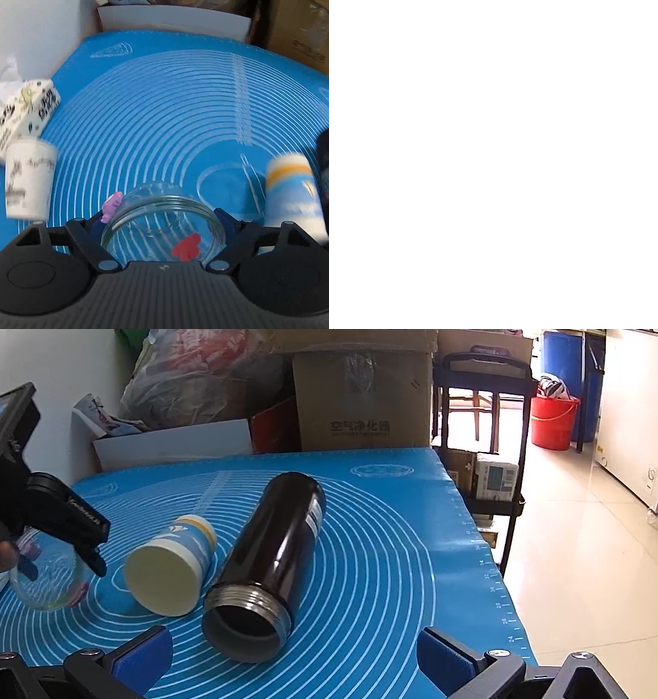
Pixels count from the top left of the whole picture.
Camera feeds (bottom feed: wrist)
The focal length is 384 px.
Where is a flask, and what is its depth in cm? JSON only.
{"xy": [269, 566], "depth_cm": 26.2}
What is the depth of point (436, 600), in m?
0.298
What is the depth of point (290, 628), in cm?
25.2
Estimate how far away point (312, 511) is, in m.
0.348
